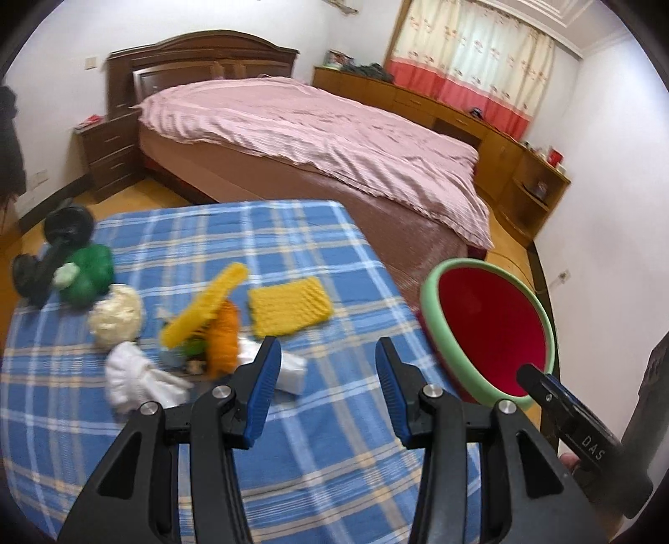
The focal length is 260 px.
Is the surface at (385, 445) nearer the camera than the surface at (455, 129) is? True or false? Answer: true
i need the depth for the surface at (315, 309) Answer: about 260 mm
How far is the surface at (409, 86) from me, looking through this camera? Answer: about 2358 mm
Need the farther of the surface at (224, 380) and the surface at (476, 427) from the camera. Answer: the surface at (224, 380)
Is the surface at (277, 128) more than 2000 mm from where the picture was taken? True or false? Answer: false
How far do you reckon the surface at (224, 380) is from the surface at (409, 86)? Answer: about 3368 mm
